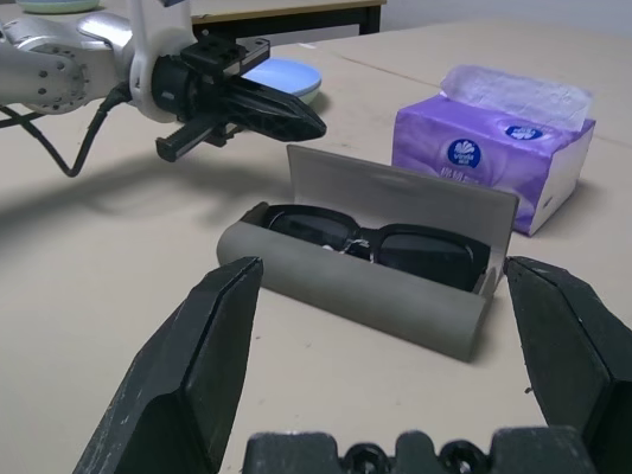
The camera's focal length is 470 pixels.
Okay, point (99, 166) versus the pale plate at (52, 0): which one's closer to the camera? point (99, 166)
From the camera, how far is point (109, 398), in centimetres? 20.9
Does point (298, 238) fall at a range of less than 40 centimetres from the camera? Yes.
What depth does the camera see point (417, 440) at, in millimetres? 63
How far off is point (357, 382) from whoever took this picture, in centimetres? 21.6
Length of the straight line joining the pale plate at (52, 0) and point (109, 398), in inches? 55.4
